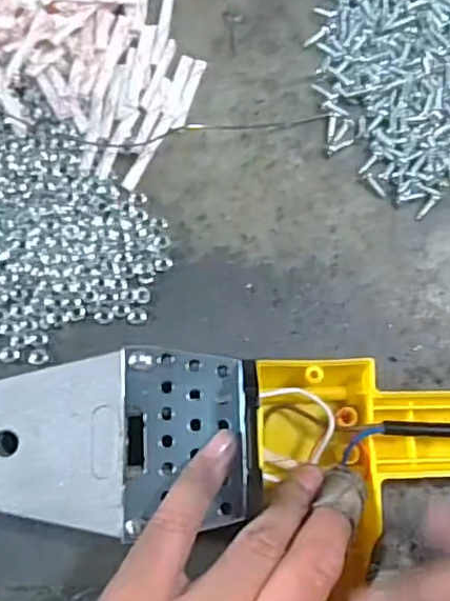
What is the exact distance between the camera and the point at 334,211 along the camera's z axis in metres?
0.284

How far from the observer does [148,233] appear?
0.909 ft

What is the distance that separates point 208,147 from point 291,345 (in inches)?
3.86

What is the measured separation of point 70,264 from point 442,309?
163mm

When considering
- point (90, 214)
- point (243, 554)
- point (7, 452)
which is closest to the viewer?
point (243, 554)

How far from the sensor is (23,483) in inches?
9.08

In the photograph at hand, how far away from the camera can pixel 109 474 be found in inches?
9.05

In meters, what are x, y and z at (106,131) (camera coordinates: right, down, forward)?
(-0.051, -0.074, 0.283)

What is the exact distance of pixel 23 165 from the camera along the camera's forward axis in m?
0.278

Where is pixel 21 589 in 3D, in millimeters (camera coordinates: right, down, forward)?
(-80, 115, 250)

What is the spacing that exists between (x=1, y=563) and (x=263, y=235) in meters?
0.173

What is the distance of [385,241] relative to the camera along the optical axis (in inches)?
11.05

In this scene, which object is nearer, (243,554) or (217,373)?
(243,554)

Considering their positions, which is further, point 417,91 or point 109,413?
point 417,91

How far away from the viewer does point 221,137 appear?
0.949ft

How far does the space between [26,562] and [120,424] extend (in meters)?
0.072

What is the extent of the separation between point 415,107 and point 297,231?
0.082 m

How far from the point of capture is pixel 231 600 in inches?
7.49

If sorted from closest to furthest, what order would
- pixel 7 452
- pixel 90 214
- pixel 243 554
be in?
pixel 243 554 → pixel 7 452 → pixel 90 214

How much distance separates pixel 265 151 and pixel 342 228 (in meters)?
0.050

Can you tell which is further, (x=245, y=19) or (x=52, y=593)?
(x=245, y=19)

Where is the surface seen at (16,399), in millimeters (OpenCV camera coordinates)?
(-76, 37, 236)

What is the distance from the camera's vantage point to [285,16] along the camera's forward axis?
0.995 ft
